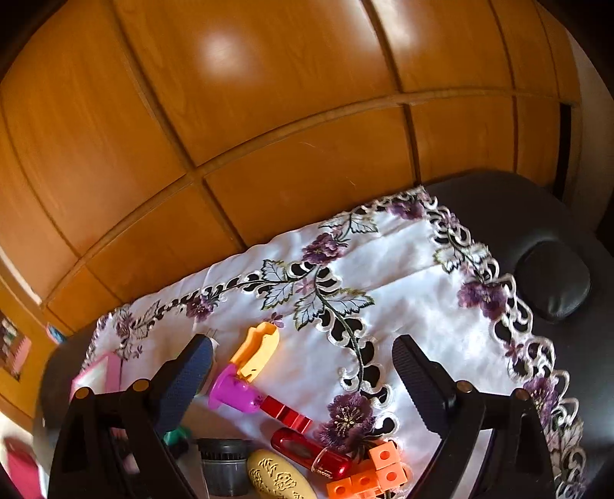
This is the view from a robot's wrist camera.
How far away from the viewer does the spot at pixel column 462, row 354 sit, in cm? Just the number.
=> 17.1
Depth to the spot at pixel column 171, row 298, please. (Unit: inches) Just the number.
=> 15.1
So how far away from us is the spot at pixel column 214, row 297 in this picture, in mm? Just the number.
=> 344
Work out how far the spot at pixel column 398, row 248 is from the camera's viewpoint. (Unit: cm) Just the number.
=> 28.6
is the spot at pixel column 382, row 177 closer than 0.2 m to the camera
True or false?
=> false
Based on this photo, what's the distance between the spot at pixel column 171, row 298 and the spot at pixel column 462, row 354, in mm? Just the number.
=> 442
